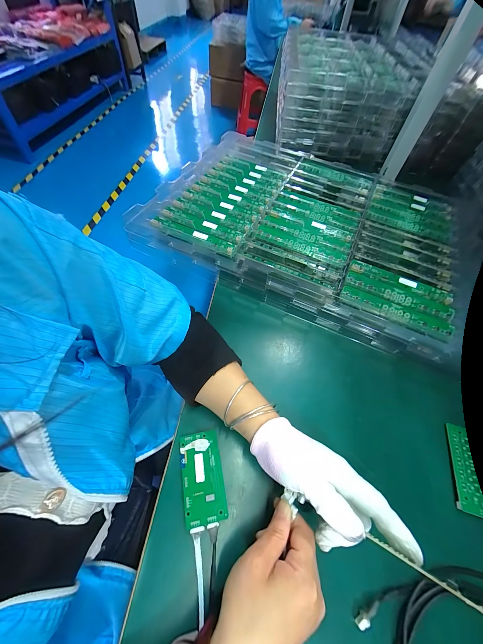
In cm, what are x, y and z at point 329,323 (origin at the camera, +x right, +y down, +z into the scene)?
(15.2, 0.2, 42.6)

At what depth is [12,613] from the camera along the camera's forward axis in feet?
0.527

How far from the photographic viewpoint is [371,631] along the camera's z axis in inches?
9.54

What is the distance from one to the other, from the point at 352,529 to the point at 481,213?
27.56 inches

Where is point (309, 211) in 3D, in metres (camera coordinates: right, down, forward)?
(0.146, -0.237, 0.526)

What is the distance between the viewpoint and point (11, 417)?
0.496 feet

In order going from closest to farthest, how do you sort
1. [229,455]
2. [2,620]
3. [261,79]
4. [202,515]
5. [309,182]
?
1. [2,620]
2. [202,515]
3. [229,455]
4. [309,182]
5. [261,79]

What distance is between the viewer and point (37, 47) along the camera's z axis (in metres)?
1.699

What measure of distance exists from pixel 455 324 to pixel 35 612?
22.06 inches

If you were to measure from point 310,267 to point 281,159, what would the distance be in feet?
1.210

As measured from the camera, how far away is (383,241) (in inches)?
19.34

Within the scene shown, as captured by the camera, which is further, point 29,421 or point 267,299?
point 267,299

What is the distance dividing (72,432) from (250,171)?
0.637 meters

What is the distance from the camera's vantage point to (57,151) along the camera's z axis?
2.036m

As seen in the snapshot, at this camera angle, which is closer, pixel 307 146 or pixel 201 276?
pixel 201 276

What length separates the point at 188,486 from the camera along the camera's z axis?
0.291 metres

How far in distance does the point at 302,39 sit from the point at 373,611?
1.350 metres

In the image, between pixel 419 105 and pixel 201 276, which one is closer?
pixel 201 276

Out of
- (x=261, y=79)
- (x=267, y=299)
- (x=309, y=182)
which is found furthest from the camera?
(x=261, y=79)

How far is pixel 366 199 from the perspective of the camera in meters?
0.560

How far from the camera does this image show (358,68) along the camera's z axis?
0.708 m

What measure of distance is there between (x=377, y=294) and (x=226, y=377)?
0.295 metres

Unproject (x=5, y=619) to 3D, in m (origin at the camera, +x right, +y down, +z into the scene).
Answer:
(-0.151, 0.190, 0.157)
